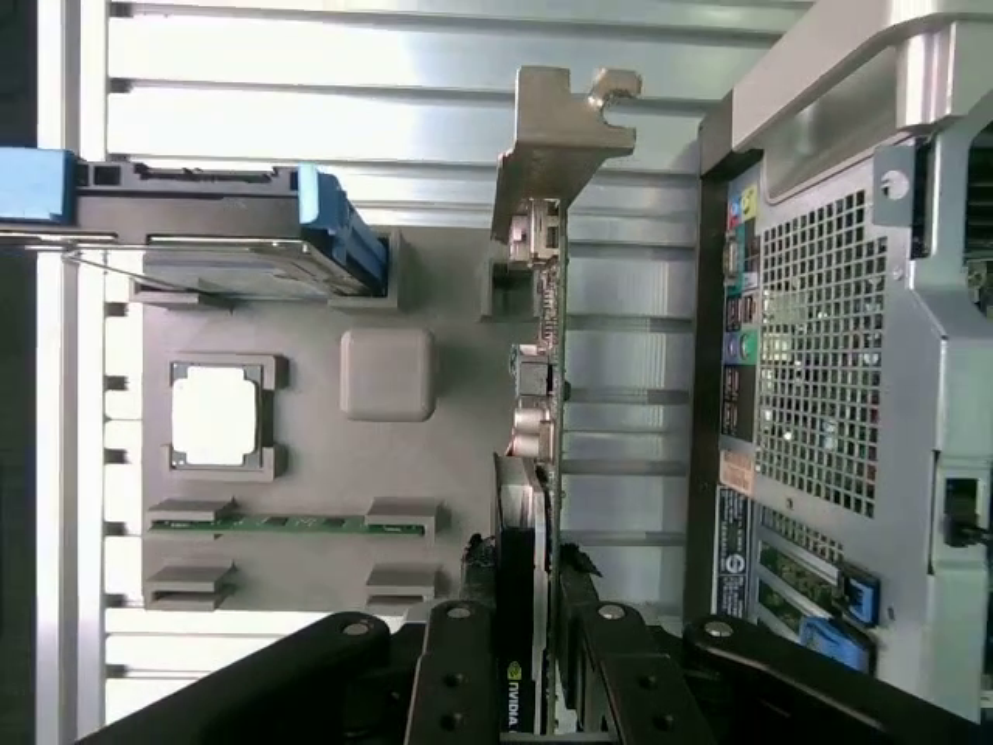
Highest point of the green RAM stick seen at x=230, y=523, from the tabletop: 2.9 centimetres
